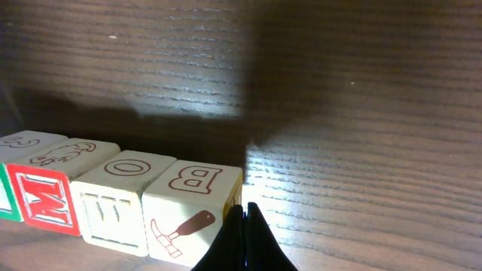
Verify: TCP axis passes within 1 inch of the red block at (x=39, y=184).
No

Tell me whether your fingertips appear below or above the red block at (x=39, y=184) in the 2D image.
The fingertips appear below the red block at (x=39, y=184) in the 2D image.

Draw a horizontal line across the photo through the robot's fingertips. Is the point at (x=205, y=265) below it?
Yes.

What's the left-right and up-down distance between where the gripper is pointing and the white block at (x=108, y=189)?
I'd say 1.9 inches left and 0.6 inches up.

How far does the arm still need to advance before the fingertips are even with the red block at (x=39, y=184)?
The red block at (x=39, y=184): 0.3 inches.

